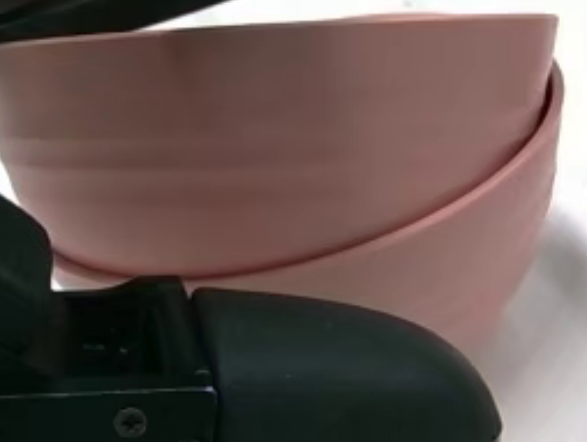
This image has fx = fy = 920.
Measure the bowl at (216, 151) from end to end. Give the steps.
Physical span ~ 9.1 cm
Edge pixels: (4, 164), (530, 132)
Span in pixels = sqrt((530 - 4)**2 + (164 - 132)**2) = 527 px
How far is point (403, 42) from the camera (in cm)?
13.3
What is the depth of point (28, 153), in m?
0.149
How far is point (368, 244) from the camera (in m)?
0.144
